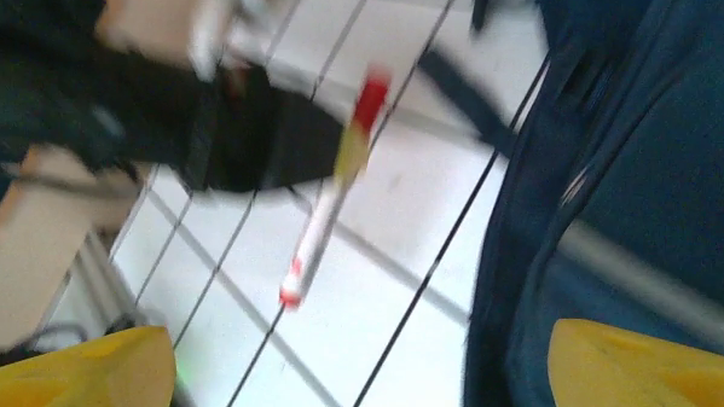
Q1. If the gripper were moved to the right, would it end up farther from the backpack near (638, 168)?
A: Yes
B: No
A1. B

Q2. Select left or right: which side of the hand is the marker near (324, 204) on in the photo?
A: right
B: left
A2. B

Q3. Is the marker near (324, 204) farther from the camera than the backpack near (638, 168)? Select farther if so, closer if not.
A: closer
B: farther
A3. B

